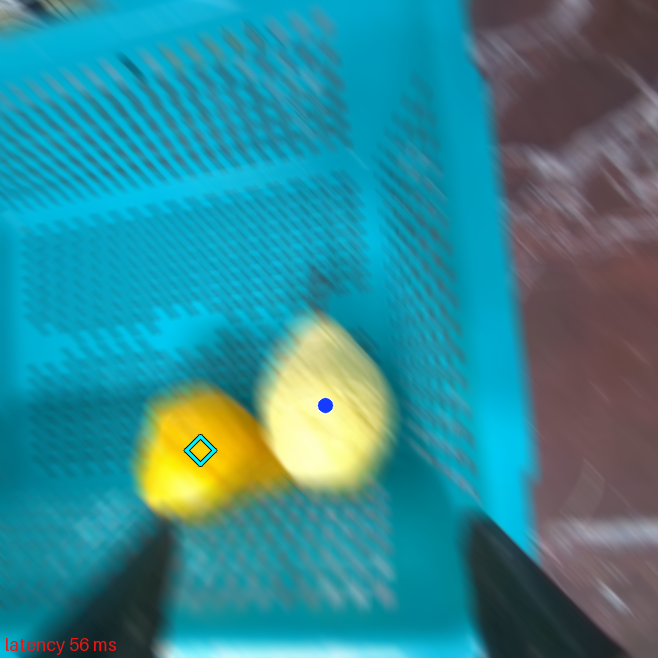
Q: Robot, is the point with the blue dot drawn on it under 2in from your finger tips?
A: no
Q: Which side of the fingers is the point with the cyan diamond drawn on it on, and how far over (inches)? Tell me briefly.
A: Approximately 2.4in left.
